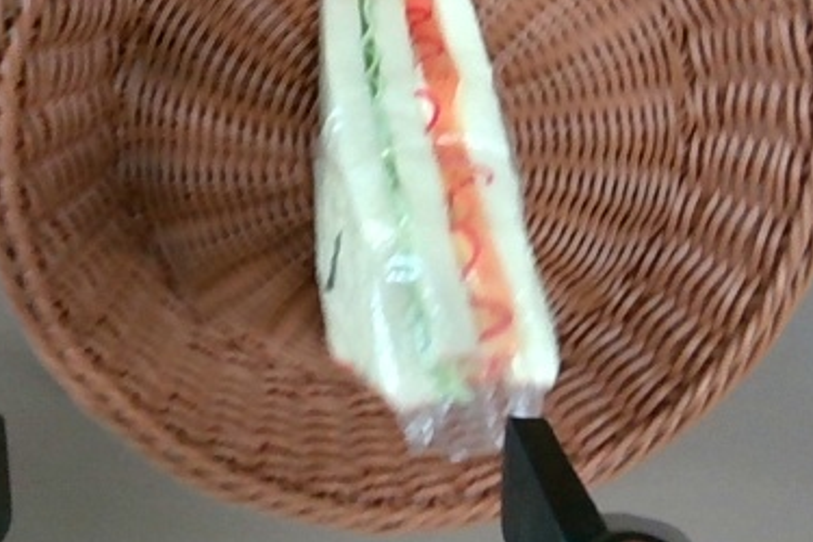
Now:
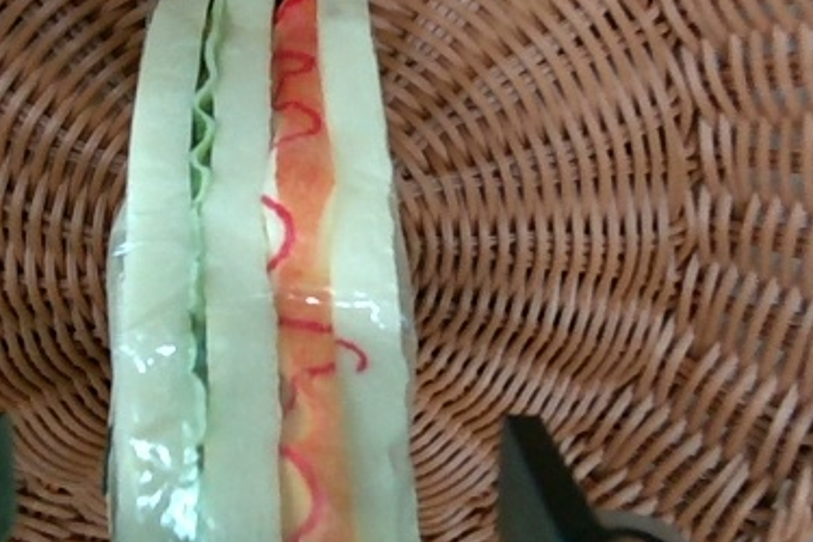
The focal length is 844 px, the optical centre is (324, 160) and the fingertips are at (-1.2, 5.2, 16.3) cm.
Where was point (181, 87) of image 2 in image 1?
[351, 35]
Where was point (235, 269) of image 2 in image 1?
[407, 131]
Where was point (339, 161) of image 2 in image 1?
[459, 67]
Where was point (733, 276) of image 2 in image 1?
[723, 141]
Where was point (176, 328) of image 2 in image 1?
[378, 167]
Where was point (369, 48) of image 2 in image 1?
[467, 1]
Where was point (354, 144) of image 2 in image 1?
[466, 57]
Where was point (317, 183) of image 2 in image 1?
[449, 79]
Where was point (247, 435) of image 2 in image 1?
[430, 219]
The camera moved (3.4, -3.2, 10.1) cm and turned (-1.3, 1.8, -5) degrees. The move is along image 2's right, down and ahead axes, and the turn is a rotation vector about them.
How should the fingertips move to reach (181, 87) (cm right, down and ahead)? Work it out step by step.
In image 1: (351, 35)
Lens distortion: small
With the camera's turn undone = (351, 35) rotated by (1.3, -1.8, 5) degrees = (336, 17)
Parallax in x = 336 - 181 = 155 px
Pixels from centre = 336 - 324 = 12 px
Depth = (focal length * move right - pixels from centre * move ahead) / parallax = (844 * 3.4 - 12 * 10.1) / 155 = (2869.6 - 121.2) / 155 = 2748.4 / 155 = 17.7 cm
Right of the camera = (x - centre x) * depth / focal length = (181 - 324) * 17.7 / 844 = -3.0 cm
Down from the camera = (y - centre y) * depth / focal length = (87 - 160) * 17.7 / 844 = -1.5 cm
From the fingertips = (right, down, depth) - fingertips = (-3.0, -1.5, 17.7) - (-1.2, 5.2, 16.3) = (-1.8, -6.7, 1.4) cm
Would closing now pinch that exact spot? no
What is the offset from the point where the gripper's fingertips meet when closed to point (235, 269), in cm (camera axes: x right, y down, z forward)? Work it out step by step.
In image 1: (407, 131)
Lens distortion: small
With the camera's turn undone = (407, 131) rotated by (1.3, -1.8, 5) degrees = (383, 118)
Parallax in y = 118 - 269 = -151 px
Pixels from centre = 118 - 160 = -42 px
Depth = (focal length * move down - pixels from centre * move ahead) / parallax = (844 * (-3.2) - (-42) * 10.1) / (-151) = (-2700.8 - (-424.2)) / (-151) = -2276.6 / (-151) = 15.1 cm
Right of the camera = (x - centre x) * depth / focal length = (235 - 324) * 15.1 / 844 = -1.6 cm
Down from the camera = (y - centre y) * depth / focal length = (269 - 160) * 15.1 / 844 = 2.0 cm
From the fingertips = (right, down, depth) - fingertips = (-1.6, 2.0, 15.1) - (-1.2, 5.2, 16.3) = (-0.4, -3.2, -1.2) cm
Would closing now pinch that exact spot? no
